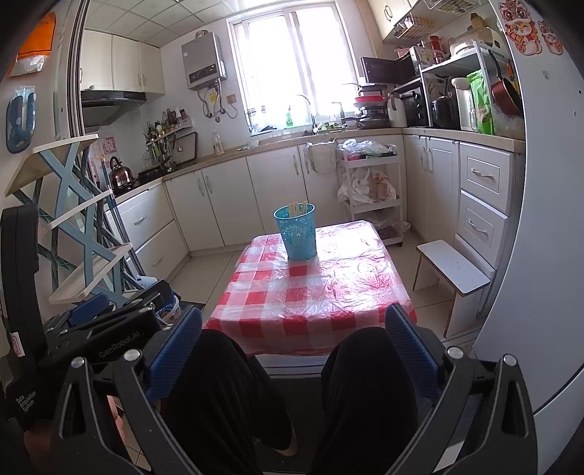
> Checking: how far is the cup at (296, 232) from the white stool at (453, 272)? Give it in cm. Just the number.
65
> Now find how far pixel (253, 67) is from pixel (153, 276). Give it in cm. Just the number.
202
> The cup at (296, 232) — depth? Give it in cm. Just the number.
68
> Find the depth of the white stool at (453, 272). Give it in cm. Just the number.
73
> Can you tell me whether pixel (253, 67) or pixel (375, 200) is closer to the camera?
pixel (375, 200)
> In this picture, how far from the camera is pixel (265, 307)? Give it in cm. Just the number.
57
